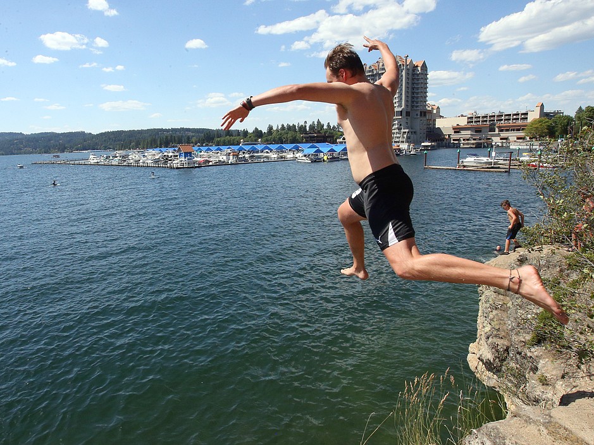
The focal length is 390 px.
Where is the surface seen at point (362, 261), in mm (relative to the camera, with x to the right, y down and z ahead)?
(875, 516, 5194)

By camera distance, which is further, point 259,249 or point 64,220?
point 64,220

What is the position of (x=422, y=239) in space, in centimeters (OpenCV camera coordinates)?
(848, 113, 2644)

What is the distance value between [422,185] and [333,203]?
62.0ft

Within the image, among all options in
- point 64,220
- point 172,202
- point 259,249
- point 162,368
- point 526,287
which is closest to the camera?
point 526,287

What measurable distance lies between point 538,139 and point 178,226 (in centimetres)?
2797

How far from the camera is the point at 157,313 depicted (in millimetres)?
17287

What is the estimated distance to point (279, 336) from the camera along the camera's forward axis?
1497 centimetres

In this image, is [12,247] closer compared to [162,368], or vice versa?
[162,368]

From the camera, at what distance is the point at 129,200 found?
50.6 meters

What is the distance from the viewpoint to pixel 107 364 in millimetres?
13711

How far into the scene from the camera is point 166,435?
10.6 meters

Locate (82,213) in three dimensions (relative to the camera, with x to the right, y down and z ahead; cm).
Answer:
(-2289, -91, 4195)

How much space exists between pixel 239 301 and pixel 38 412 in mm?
8445

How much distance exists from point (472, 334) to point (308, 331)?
6010mm

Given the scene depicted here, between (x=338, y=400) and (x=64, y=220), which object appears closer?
(x=338, y=400)

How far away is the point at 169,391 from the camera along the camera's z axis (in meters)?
12.3

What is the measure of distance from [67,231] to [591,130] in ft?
119

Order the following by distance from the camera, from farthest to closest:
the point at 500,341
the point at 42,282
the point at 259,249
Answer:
the point at 259,249 > the point at 42,282 > the point at 500,341

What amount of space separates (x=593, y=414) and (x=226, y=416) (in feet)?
30.8

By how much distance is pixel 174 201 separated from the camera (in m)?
48.5

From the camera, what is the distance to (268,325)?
52.0 ft

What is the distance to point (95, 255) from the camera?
85.7 ft
